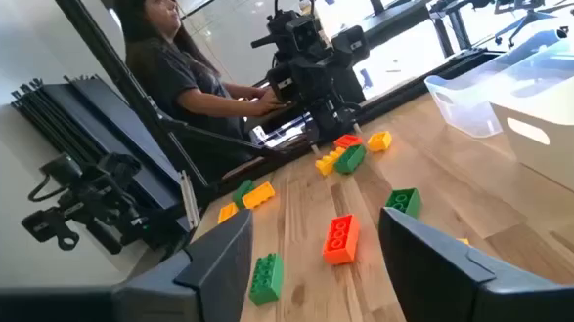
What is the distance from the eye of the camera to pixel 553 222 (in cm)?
27.5

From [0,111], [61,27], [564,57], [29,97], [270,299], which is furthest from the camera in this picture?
[61,27]

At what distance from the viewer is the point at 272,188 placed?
651 millimetres

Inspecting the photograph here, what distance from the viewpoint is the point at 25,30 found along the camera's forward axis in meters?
2.533

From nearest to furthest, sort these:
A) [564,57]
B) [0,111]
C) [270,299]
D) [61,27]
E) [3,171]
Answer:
[270,299]
[564,57]
[3,171]
[0,111]
[61,27]

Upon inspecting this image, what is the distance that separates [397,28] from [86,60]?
283.0cm

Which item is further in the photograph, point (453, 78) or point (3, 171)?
point (3, 171)

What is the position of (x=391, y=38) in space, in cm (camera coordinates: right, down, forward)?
(36.1, -42.2, 109.5)

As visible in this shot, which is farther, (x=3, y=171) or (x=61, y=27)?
(x=61, y=27)

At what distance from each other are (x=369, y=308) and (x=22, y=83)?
113.85 inches

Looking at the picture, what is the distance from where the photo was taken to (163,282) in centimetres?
6.0

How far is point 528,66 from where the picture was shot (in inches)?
20.76

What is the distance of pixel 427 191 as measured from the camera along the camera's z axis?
403mm

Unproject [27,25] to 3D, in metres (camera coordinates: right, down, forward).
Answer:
(-2.078, -1.085, 2.561)

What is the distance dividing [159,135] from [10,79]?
2.260m

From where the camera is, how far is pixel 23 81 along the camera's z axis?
7.562 feet

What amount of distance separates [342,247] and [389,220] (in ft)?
0.915

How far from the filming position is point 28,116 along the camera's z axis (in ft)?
7.233

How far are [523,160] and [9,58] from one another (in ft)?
10.085

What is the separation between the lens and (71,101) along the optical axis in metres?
2.488

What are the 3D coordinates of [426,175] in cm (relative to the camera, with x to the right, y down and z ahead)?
(19.3, 2.0, 43.7)

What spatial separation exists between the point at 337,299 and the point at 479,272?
291 mm

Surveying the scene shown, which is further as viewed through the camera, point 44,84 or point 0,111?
point 44,84
